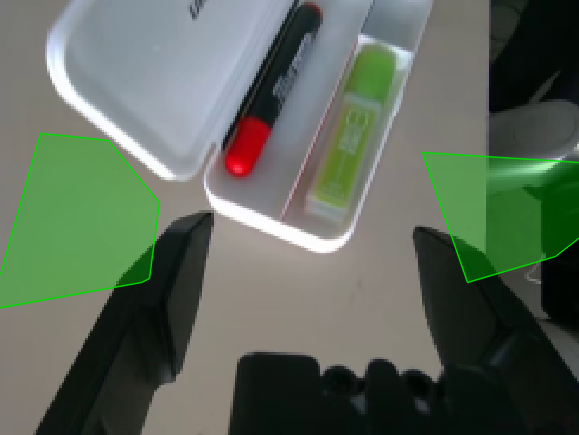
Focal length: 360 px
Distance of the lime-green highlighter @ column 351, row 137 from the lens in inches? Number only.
8.0
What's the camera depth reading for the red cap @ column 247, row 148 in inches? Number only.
7.8
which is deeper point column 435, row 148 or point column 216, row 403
point column 435, row 148
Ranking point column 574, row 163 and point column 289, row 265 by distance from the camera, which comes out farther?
point column 574, row 163
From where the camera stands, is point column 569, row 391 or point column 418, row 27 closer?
point column 569, row 391
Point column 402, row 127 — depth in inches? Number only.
8.8
